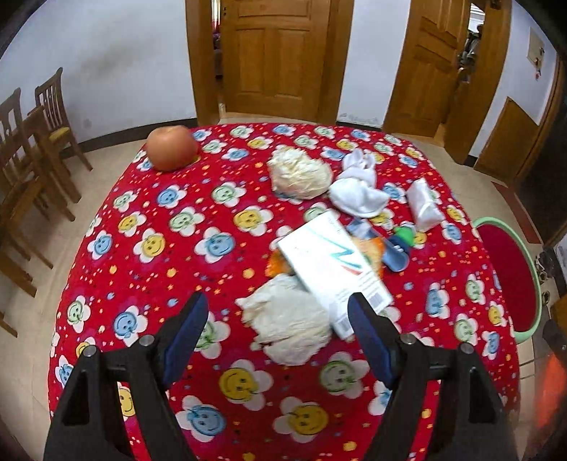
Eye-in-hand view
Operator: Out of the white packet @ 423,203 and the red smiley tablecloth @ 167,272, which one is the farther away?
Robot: The white packet.
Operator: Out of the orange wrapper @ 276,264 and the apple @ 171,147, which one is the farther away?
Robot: The apple.
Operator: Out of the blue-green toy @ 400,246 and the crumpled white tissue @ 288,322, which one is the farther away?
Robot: The blue-green toy.
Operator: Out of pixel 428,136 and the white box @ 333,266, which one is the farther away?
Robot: Pixel 428,136.
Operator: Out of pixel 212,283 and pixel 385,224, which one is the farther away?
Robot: Pixel 385,224.
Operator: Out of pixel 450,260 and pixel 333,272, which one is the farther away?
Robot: Pixel 450,260.
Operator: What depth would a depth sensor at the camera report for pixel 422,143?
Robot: 165.5 centimetres.
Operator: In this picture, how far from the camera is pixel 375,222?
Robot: 23.6 centimetres.
